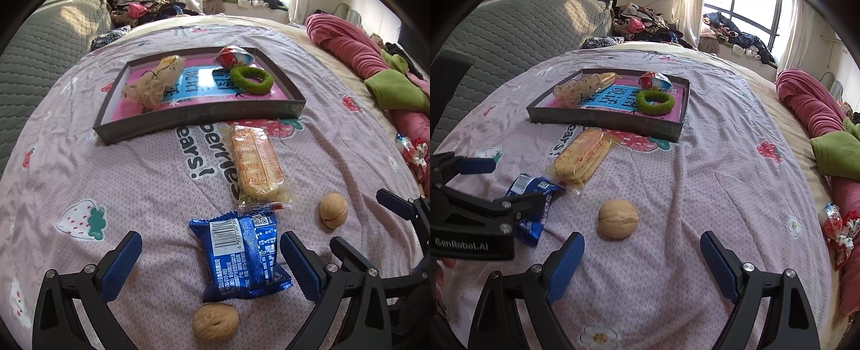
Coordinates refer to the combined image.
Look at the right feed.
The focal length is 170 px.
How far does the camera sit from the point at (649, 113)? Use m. 0.263m
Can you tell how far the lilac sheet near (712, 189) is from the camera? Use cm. 18.3cm
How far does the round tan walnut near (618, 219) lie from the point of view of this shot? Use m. 0.128m
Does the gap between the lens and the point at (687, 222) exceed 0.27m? No
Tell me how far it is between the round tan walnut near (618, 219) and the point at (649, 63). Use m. 0.582m
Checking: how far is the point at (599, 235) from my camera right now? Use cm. 13.9cm
